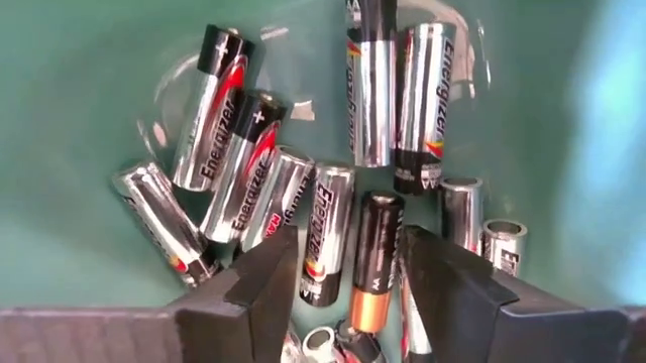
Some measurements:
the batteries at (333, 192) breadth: 1 centimeter
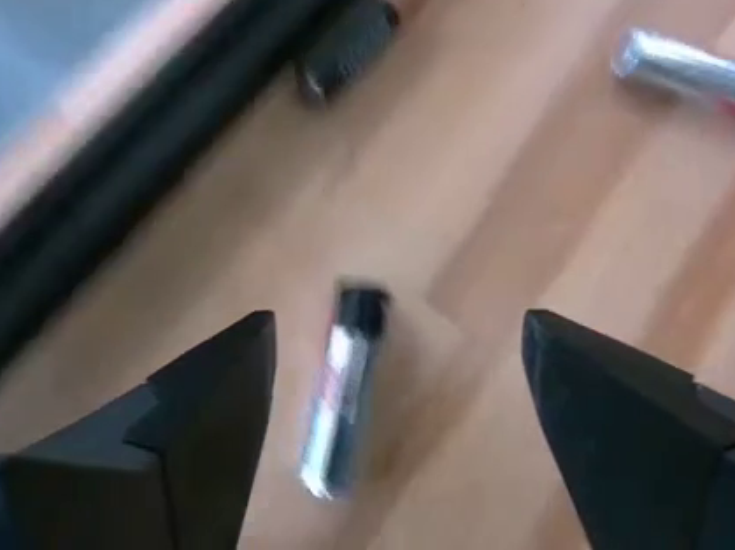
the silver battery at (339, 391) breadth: 1 centimeter
